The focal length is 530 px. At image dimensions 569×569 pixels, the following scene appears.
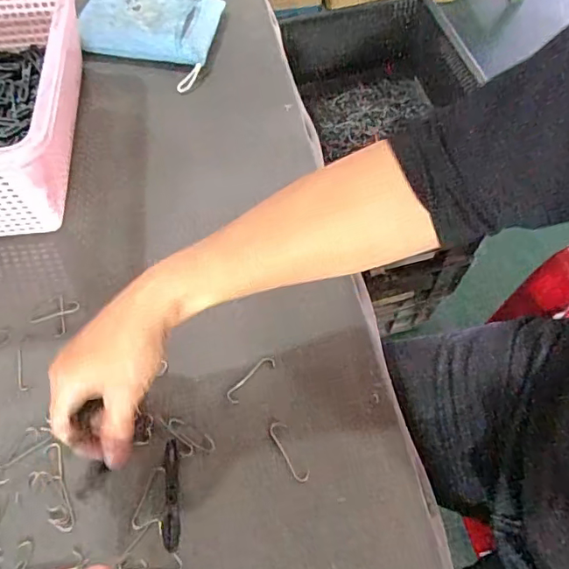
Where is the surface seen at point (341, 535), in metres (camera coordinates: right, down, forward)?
(0.038, 0.167, 0.358)

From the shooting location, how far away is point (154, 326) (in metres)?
0.33

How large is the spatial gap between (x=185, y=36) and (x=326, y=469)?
495 mm

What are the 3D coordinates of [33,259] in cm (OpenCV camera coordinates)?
(-22.4, -2.2, 46.5)

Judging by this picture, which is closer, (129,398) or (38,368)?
(129,398)

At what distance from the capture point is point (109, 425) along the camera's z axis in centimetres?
33.5

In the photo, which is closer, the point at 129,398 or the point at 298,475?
the point at 129,398

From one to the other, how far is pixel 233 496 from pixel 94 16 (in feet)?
1.83

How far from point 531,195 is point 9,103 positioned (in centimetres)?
50.4

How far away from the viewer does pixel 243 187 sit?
51.7 cm

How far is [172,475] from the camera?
37.5 centimetres

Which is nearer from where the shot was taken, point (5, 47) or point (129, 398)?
point (129, 398)

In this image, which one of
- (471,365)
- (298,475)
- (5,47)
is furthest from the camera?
(5,47)

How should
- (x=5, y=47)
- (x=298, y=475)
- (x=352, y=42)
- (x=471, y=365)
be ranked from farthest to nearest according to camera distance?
(x=352, y=42) > (x=5, y=47) > (x=471, y=365) > (x=298, y=475)

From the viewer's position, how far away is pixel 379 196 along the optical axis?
1.087 feet

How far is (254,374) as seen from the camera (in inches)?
16.29

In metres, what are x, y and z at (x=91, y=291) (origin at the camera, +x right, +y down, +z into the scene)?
(-0.165, 0.006, 0.448)

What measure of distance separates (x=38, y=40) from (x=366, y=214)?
0.47 metres

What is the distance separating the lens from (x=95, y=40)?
0.60 metres

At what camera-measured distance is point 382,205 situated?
1.090ft

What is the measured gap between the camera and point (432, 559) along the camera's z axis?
13.89 inches

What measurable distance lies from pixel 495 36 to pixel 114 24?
6.148 feet

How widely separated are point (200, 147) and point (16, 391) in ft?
0.97
